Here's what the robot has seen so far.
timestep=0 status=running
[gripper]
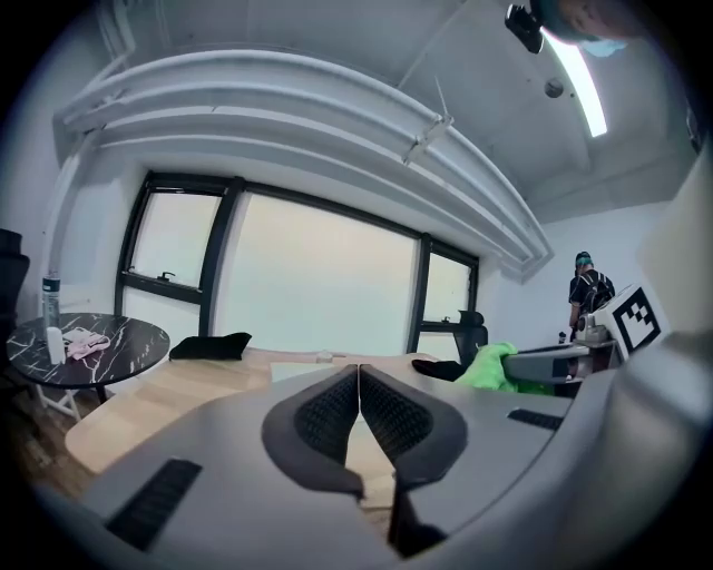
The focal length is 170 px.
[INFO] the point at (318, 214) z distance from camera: 121.4 cm.
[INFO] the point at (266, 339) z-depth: 109.0 cm.
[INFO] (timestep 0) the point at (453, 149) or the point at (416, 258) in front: The point at (453, 149).
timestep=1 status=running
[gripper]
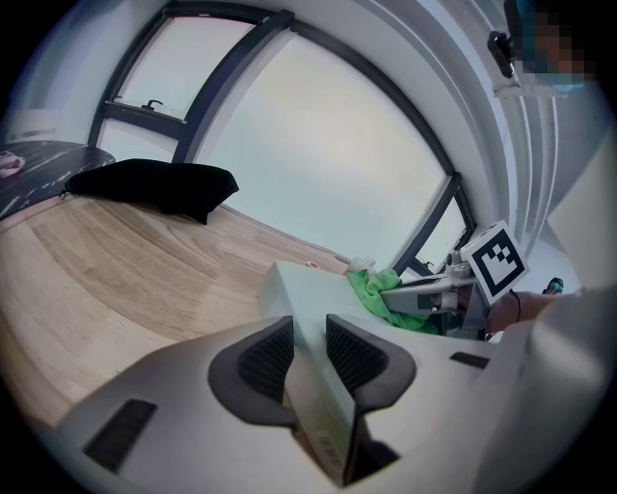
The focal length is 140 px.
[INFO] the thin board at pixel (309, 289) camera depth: 15.3 cm.
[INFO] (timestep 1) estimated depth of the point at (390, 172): 79.3 cm.
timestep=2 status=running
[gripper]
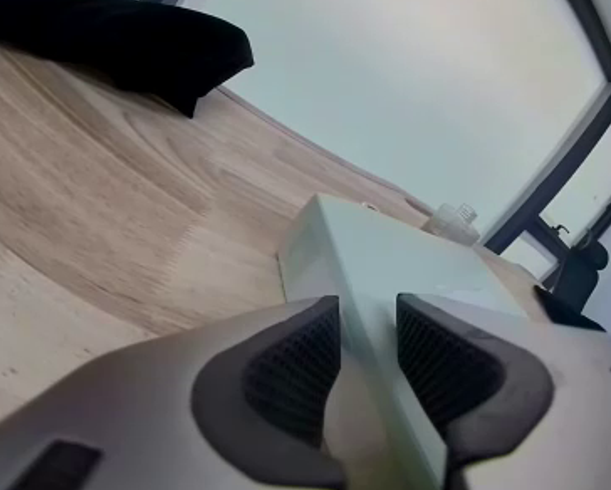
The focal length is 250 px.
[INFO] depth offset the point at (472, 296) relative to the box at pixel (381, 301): 5.0 cm.
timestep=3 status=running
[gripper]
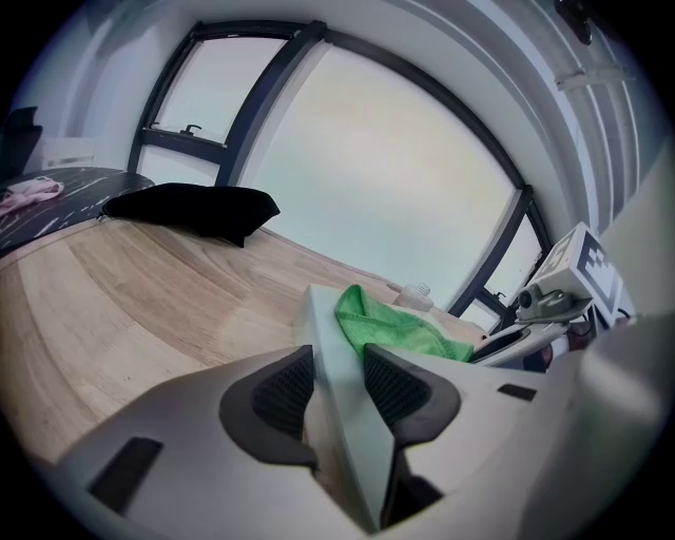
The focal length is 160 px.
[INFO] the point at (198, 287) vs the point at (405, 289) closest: The point at (198, 287).
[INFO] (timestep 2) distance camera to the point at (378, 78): 63.9 cm.
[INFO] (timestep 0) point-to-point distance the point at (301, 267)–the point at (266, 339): 57.2 cm.
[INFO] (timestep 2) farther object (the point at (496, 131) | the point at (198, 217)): The point at (496, 131).
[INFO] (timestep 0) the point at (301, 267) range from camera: 117.6 cm.
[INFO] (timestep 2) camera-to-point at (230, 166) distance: 23.1 cm.
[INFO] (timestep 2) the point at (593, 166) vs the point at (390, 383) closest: The point at (390, 383).
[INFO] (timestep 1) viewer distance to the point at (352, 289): 19.9 cm.
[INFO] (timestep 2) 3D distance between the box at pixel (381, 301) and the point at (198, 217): 12.8 cm.
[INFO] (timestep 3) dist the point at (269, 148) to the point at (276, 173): 13.7 cm.
